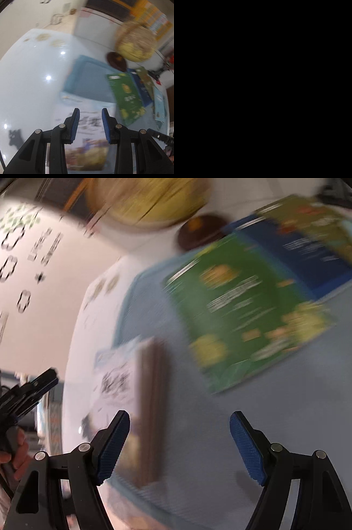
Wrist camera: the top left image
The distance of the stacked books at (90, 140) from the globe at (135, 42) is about 0.332 m.
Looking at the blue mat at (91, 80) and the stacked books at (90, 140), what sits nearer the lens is the stacked books.
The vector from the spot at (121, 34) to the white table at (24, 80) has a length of 0.382 m.
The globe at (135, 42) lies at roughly 0.216 m from the camera.
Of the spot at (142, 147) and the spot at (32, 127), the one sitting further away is the spot at (32, 127).
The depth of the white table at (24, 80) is 0.230 m.
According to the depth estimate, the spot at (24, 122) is 0.179 m from the camera.
